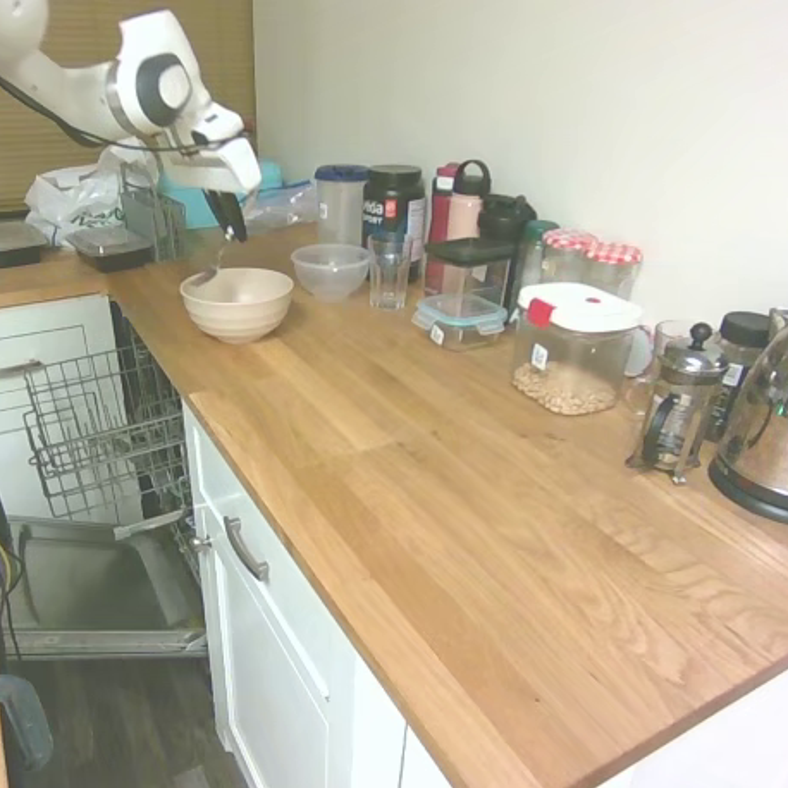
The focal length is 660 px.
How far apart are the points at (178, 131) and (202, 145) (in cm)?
4.2
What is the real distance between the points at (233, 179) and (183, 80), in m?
0.152
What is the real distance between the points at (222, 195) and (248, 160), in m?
0.095
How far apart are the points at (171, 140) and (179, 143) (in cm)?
1.6
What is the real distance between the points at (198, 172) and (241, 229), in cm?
11.6
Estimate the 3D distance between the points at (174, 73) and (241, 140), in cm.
13.2
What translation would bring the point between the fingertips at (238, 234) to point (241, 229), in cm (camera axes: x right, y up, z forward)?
0.7, 0.6, -1.1
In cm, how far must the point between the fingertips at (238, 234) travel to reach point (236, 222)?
3.0
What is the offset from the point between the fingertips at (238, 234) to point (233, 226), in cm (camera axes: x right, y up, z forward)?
-0.5, 0.6, -2.9
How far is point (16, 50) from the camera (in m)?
0.693
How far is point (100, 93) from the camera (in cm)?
86.0
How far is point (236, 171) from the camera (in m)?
0.964
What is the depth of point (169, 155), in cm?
106.3
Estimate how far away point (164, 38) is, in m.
0.880
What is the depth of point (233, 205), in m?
1.072
